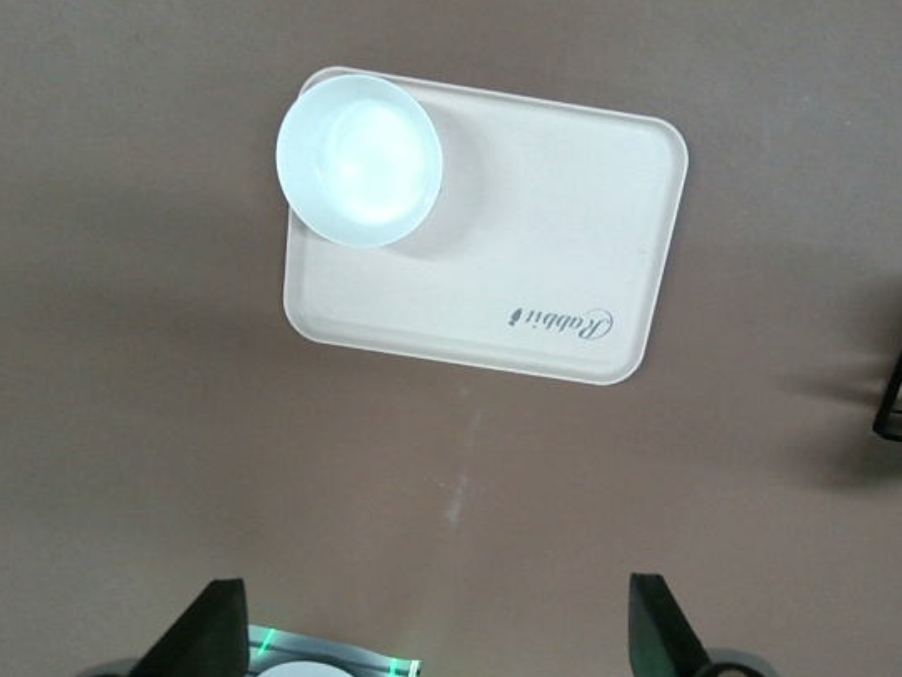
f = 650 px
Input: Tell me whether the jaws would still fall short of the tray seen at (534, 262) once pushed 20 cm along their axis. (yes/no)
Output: Yes.
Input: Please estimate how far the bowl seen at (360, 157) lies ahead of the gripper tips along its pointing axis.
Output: About 35.1 cm.
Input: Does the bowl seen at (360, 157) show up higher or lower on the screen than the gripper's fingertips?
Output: Higher.
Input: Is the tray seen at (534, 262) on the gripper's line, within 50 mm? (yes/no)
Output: No.
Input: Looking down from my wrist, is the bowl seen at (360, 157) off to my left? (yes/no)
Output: Yes.
